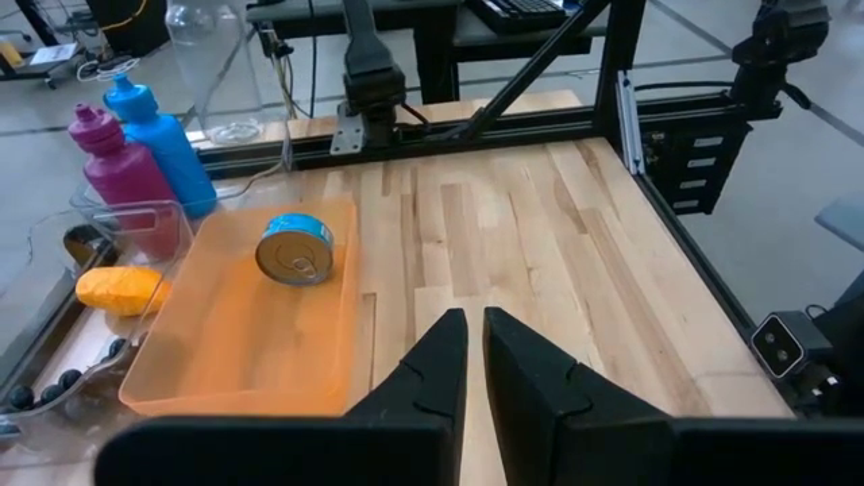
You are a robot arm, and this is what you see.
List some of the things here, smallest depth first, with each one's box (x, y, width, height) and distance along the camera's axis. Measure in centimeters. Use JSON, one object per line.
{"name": "orange plastic tray", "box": [120, 201, 239, 215], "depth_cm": 47.4}
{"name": "orange plush toy", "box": [76, 266, 94, 51], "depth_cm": 47.8}
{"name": "clear plastic container", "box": [0, 201, 192, 282], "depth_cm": 48.1}
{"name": "blue tin can", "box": [255, 213, 78, 73], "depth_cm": 48.5}
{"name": "purple bottle", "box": [69, 104, 111, 157], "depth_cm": 50.0}
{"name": "blue bottle", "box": [104, 74, 113, 146], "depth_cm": 55.4}

